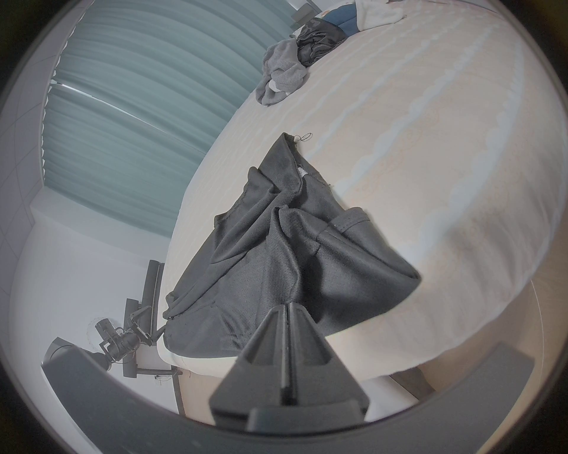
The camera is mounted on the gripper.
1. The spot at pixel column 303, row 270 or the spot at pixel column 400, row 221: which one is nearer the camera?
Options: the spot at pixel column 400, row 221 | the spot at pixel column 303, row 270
the spot at pixel column 400, row 221
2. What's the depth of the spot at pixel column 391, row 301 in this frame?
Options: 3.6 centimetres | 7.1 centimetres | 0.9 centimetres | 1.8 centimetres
7.1 centimetres
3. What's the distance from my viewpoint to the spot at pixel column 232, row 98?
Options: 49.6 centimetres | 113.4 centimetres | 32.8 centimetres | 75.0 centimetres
113.4 centimetres
